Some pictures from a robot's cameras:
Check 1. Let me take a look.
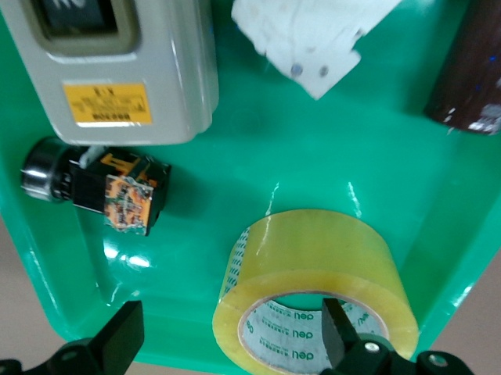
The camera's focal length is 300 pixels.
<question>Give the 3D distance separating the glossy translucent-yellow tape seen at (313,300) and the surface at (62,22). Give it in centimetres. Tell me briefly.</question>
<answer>Around 21.1 centimetres.</answer>
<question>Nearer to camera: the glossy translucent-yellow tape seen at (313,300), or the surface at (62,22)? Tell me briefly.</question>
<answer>I'd say the surface at (62,22).</answer>
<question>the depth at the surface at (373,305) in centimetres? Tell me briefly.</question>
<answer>Roughly 14.7 centimetres.</answer>
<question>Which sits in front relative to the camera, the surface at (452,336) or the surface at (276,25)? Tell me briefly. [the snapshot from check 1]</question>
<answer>The surface at (276,25).</answer>
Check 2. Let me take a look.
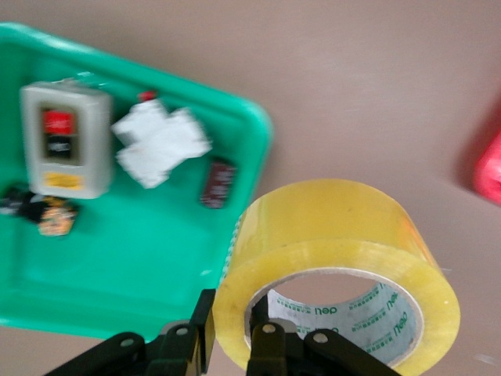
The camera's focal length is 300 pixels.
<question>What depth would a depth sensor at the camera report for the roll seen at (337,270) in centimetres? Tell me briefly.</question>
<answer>Approximately 11.5 centimetres.</answer>
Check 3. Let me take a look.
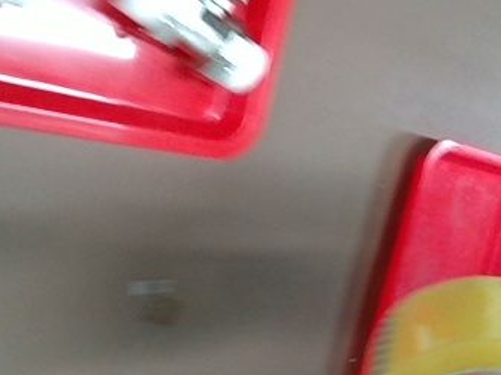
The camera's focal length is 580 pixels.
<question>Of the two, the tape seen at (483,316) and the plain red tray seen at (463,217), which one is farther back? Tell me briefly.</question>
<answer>I think the plain red tray.</answer>
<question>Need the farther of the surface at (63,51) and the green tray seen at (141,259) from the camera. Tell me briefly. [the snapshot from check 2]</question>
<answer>The green tray seen at (141,259) is the more distant one.</answer>
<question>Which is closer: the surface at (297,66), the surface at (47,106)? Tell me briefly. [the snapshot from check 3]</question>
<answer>That would be the surface at (47,106).</answer>
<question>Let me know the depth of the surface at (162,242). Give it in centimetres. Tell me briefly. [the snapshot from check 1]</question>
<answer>It's 20.6 centimetres away.</answer>
